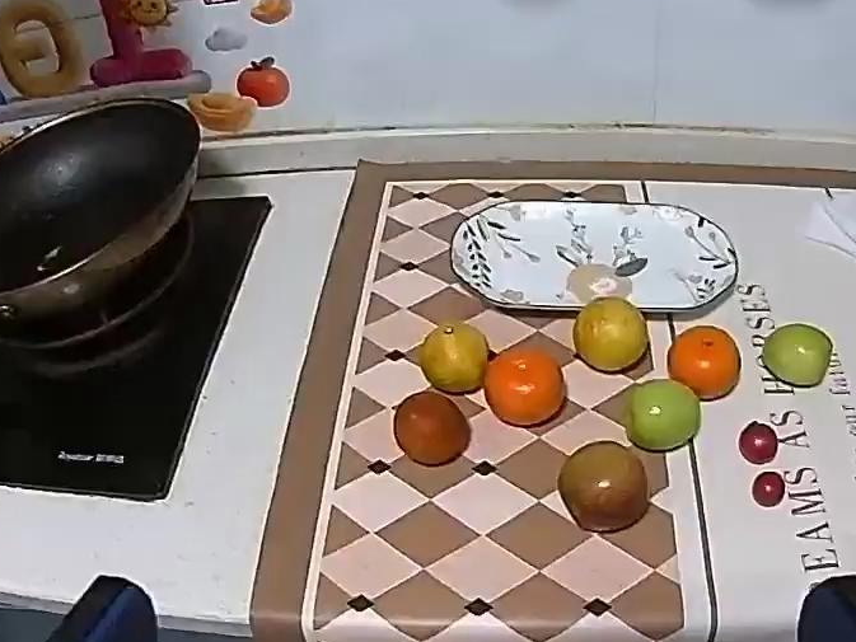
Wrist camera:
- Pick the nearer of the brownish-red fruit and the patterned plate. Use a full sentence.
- Of the brownish-red fruit and the patterned plate, the lower depth value goes to the brownish-red fruit.
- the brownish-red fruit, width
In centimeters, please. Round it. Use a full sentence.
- The width across the brownish-red fruit works out to 6 centimetres.
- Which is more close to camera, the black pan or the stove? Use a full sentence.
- Comparing how far the black pan and the stove are from the camera, the nearer is the stove.
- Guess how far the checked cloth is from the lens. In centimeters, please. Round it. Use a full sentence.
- In this image, the depth of the checked cloth is roughly 52 centimetres.
